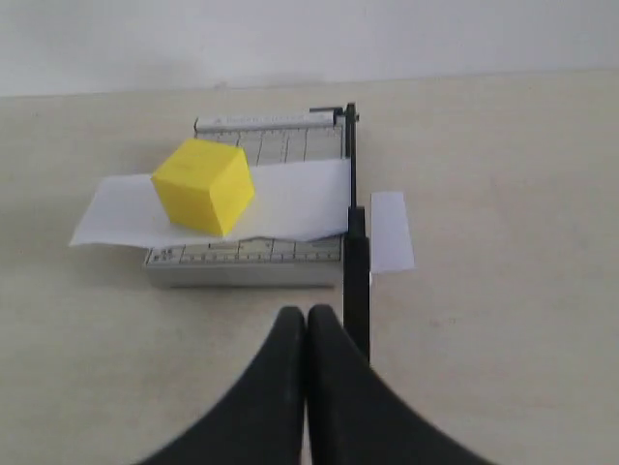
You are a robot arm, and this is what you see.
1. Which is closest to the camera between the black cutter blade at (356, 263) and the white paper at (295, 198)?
black cutter blade
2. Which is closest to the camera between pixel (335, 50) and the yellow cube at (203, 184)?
yellow cube at (203, 184)
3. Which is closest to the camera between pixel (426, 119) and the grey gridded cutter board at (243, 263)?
grey gridded cutter board at (243, 263)
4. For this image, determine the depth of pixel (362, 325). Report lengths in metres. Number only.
0.319
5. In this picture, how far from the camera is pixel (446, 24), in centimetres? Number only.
60.8
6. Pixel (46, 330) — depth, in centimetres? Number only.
42.9
